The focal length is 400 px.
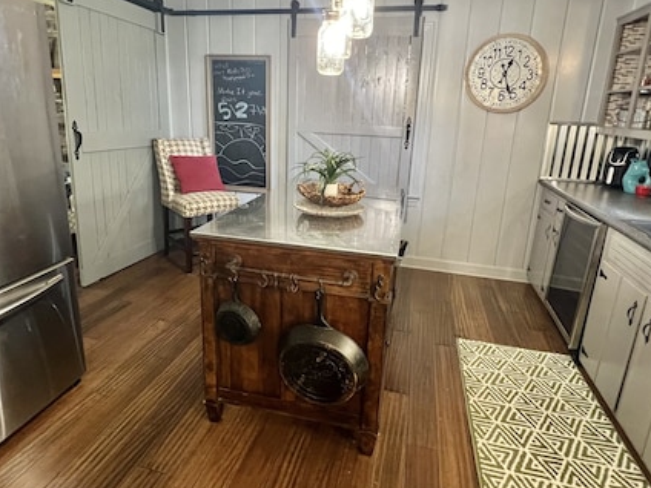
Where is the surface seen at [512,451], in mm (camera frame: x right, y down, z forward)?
(819, 903, 1840)

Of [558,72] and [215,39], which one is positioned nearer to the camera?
[558,72]

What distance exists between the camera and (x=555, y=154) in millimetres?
3291

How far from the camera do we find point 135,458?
1.76 m

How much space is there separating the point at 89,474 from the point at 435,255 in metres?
2.99

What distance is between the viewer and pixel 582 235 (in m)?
2.43

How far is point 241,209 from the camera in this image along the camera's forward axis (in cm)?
204

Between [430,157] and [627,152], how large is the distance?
1.45 metres

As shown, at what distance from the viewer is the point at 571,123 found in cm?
319

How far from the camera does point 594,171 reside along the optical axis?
3.26 meters

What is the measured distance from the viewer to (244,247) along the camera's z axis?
162cm

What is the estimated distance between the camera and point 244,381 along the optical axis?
6.10ft

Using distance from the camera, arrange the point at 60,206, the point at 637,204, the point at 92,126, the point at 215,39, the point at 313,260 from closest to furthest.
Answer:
1. the point at 313,260
2. the point at 60,206
3. the point at 637,204
4. the point at 92,126
5. the point at 215,39

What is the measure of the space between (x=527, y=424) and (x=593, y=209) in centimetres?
126

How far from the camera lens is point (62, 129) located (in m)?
2.97

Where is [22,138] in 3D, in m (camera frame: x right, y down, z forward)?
(-1.22, -0.43, 1.59)

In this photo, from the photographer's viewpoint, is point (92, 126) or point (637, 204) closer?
point (637, 204)

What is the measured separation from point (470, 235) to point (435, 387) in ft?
5.88

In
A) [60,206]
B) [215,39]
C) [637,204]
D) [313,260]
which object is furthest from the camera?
[215,39]

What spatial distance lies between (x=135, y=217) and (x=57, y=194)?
6.54ft

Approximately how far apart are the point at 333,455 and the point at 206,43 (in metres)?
3.62

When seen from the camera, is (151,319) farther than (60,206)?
Yes

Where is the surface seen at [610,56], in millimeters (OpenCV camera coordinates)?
(2183, -1451, 2965)
